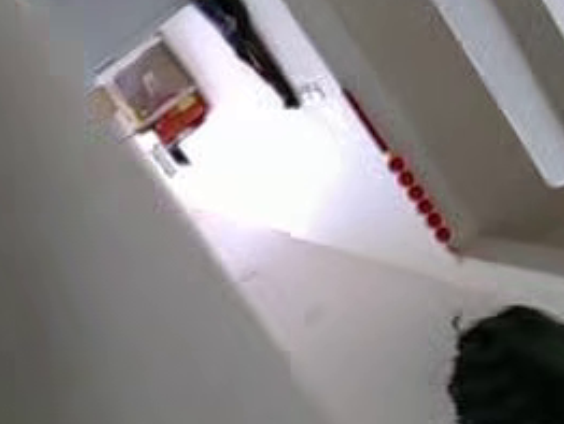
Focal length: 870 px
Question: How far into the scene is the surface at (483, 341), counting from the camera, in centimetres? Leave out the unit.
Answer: 8.7

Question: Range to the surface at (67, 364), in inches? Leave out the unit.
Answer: 2.5

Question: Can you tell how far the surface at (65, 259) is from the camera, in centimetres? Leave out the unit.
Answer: 6.6

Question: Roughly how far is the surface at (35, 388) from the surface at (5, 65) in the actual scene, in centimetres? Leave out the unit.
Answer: 2.5

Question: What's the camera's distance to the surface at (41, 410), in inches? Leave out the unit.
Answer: 2.5

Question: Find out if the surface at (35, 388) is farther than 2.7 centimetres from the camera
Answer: yes

